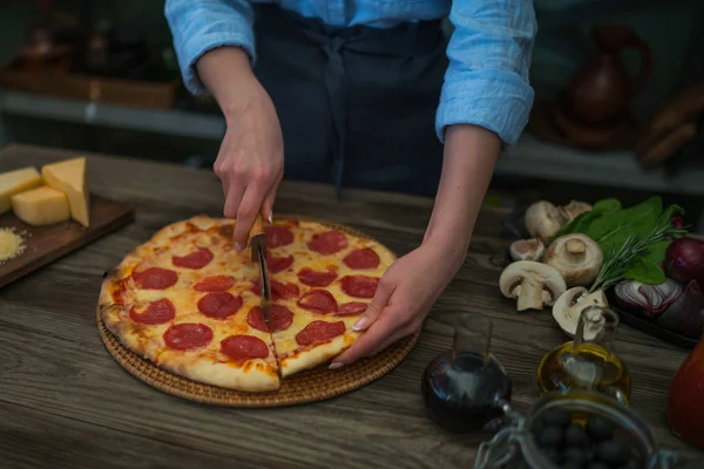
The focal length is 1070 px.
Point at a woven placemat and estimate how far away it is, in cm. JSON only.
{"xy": [290, 385], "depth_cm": 108.1}
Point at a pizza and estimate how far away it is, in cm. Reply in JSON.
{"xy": [223, 300], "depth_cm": 119.2}
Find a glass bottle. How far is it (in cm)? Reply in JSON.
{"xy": [467, 380], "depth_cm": 101.3}
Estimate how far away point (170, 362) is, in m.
1.082
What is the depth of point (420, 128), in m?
1.493
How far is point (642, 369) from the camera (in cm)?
113.3
